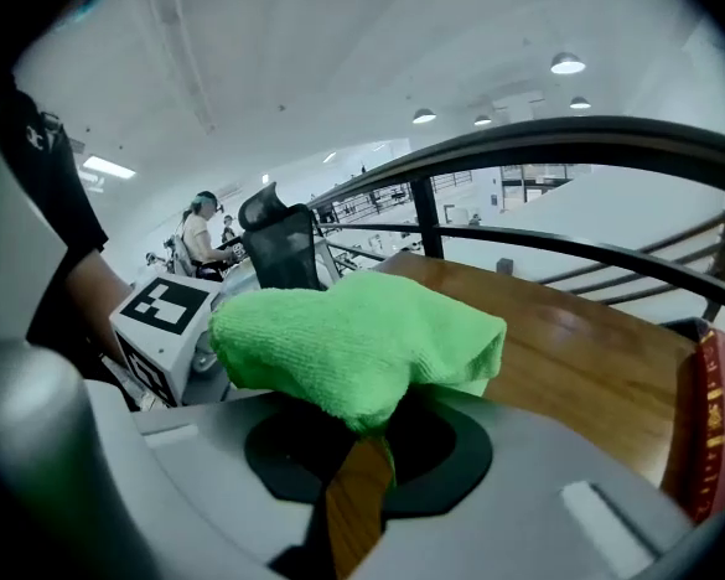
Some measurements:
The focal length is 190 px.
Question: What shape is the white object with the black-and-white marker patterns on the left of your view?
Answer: It is shaped like a box or cube.

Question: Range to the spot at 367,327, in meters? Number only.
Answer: 0.075

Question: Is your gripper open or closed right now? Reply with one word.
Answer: Closed

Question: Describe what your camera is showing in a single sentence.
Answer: A bright green cloth is bunched up at my gripper above a wooden surface, with a black railing, a mesh-backed chair and a few people in a large white-ceilinged room beyond.

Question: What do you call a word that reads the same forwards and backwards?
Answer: A palindrome

